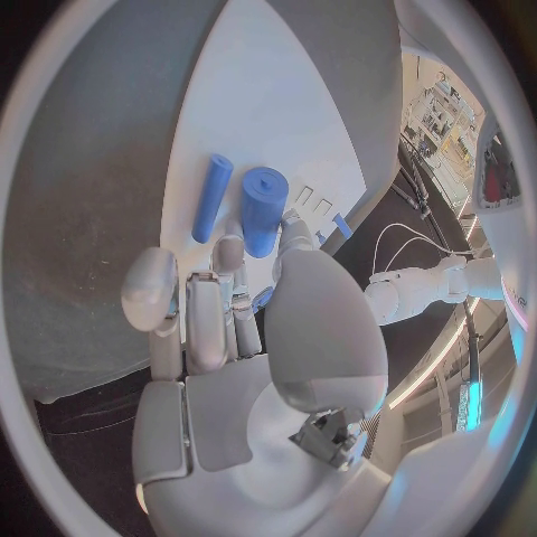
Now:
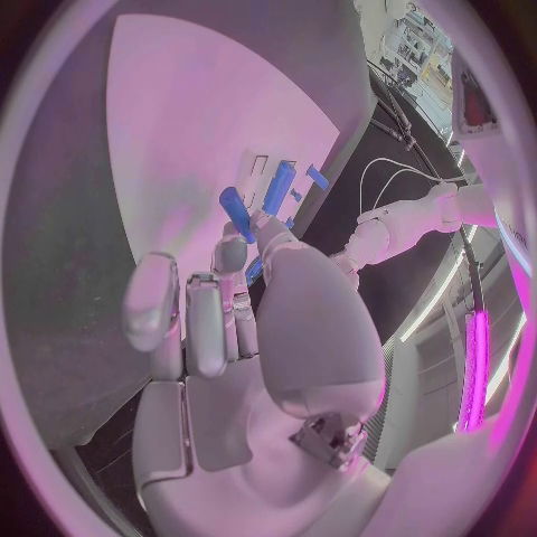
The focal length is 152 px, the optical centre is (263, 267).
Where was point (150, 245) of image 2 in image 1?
[183, 229]
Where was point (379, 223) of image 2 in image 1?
[390, 285]
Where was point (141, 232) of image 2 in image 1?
[180, 209]
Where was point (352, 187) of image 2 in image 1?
[366, 246]
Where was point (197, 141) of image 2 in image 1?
[262, 145]
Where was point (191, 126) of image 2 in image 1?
[263, 129]
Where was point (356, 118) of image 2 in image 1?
[382, 179]
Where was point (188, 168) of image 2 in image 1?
[246, 168]
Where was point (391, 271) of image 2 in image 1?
[391, 335]
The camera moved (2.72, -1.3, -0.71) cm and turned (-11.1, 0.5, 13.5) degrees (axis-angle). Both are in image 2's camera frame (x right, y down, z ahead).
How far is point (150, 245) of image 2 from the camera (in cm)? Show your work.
Same point in image 1: (183, 229)
Lens distortion: too large to triangulate
Depth ≈ 10.8 cm
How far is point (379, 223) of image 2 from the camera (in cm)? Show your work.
Same point in image 1: (390, 285)
Lens distortion: too large to triangulate
Depth ≈ 30.8 cm
